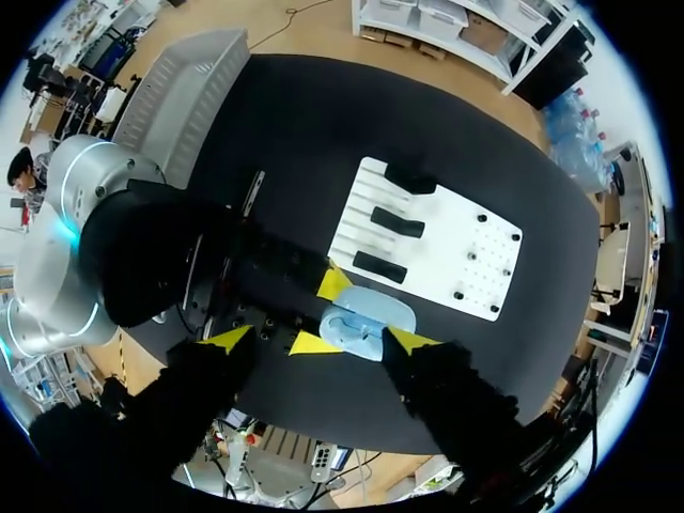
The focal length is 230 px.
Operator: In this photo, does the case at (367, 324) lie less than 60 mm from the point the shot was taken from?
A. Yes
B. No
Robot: B. No
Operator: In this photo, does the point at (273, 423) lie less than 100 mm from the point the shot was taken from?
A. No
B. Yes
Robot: A. No
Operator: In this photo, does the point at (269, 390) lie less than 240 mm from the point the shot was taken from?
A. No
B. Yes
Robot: A. No
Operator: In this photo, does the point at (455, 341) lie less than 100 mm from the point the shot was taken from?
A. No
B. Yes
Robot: A. No
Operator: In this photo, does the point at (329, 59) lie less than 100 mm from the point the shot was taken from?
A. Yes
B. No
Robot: B. No
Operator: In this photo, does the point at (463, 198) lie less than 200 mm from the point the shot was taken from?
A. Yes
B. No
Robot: B. No
